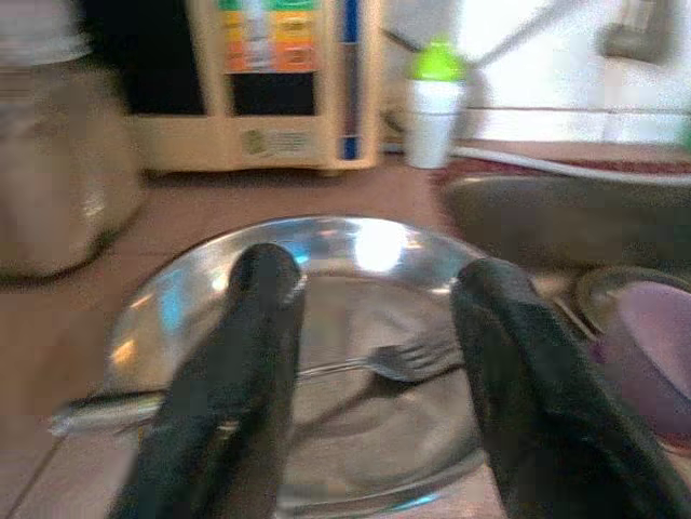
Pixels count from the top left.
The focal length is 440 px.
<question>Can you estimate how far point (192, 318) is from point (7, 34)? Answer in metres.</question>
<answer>0.162 metres</answer>
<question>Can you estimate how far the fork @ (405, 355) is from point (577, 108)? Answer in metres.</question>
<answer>0.424 metres</answer>
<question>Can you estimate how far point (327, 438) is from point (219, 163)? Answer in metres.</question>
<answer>0.253 metres</answer>
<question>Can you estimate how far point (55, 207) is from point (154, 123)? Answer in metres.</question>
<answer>0.128 metres</answer>
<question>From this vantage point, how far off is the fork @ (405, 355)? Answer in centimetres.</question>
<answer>21.7 centimetres</answer>
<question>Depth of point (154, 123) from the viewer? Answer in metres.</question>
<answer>0.340 metres</answer>
